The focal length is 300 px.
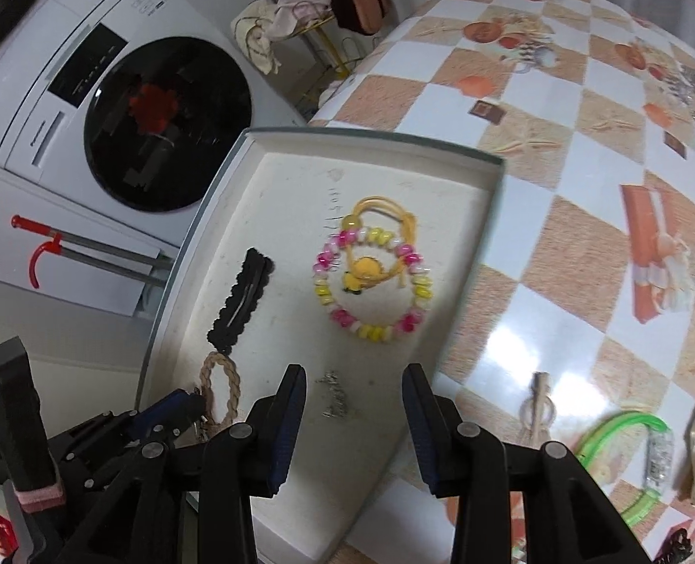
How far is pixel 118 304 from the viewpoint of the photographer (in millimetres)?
732

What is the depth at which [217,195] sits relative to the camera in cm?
23.8

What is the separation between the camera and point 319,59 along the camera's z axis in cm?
110.5

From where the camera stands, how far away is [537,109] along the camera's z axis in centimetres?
17.3

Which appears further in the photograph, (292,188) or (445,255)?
(292,188)

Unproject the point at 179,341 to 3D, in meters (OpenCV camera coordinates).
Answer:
(-0.156, 0.053, 0.247)

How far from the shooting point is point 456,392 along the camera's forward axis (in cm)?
15.5

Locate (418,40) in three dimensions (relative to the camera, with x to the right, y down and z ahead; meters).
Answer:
(0.072, -0.256, 0.238)

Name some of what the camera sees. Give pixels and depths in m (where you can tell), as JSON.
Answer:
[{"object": "green bangle", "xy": [627, 447]}, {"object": "pale wooden clip", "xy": [538, 405], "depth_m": 0.133}, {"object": "checked tablecloth", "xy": [548, 277], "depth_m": 0.149}, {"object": "small dark clip", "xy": [676, 550]}]

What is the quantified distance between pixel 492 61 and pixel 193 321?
0.36 meters

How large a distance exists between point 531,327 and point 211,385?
23.3 centimetres

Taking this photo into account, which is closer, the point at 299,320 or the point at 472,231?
the point at 472,231

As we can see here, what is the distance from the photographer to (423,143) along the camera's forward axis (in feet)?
0.54

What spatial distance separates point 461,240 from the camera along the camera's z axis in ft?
0.56

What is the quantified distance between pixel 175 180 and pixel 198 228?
64.7 cm

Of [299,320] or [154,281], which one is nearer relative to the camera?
[299,320]

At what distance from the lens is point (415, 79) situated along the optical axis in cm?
22.2

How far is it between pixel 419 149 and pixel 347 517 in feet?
0.79
